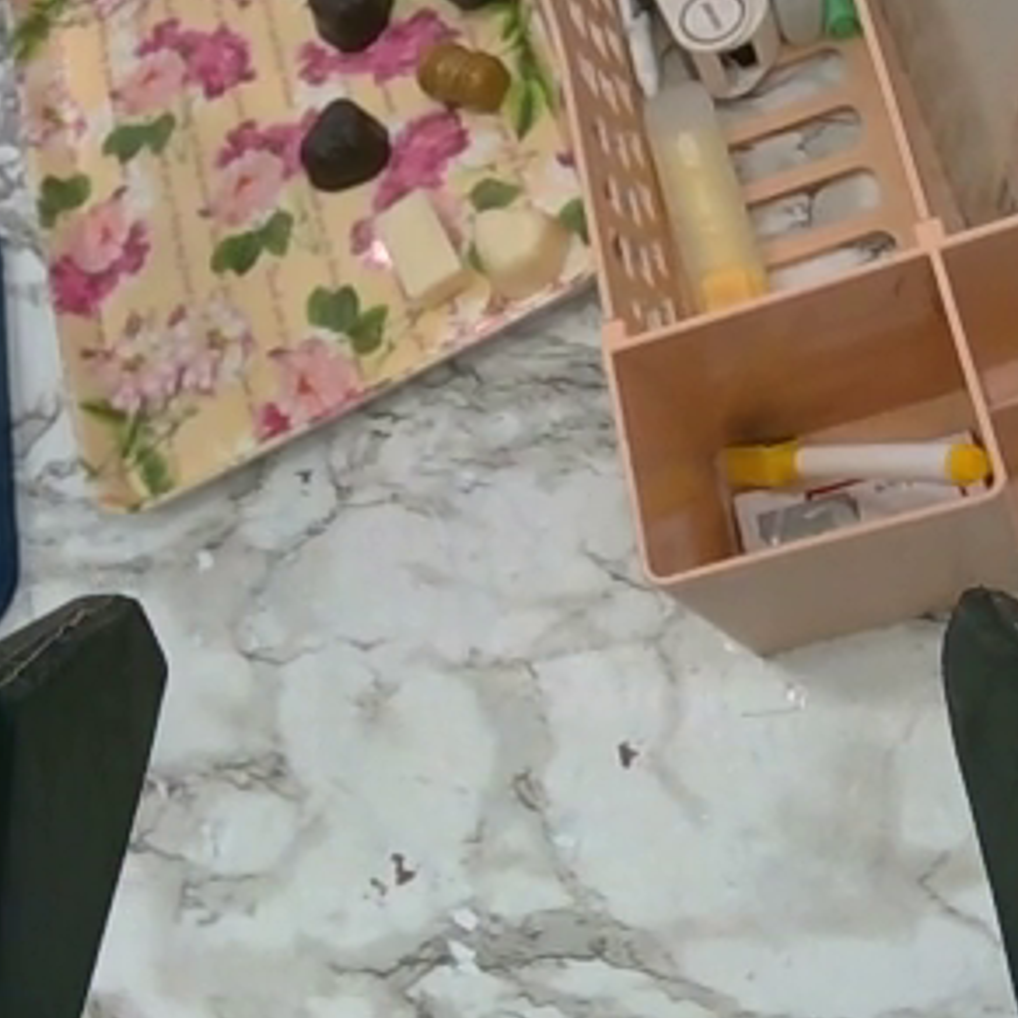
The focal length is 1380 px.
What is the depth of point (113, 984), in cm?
43.5
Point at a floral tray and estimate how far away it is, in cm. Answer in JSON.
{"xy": [225, 295], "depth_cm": 50.5}
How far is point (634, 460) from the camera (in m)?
0.330
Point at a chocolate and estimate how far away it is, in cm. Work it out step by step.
Position in the image: (344, 148)
Edge pixels: (311, 181), (373, 120)
Size in pixels = sqrt((373 - 311)**2 + (181 - 120)**2) = 87 px
Real size ~ 3.1 cm
Depth = focal length * real size / size in pixels = 1380 * 3.1 / 87 = 49.2 cm
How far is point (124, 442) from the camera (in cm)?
50.2
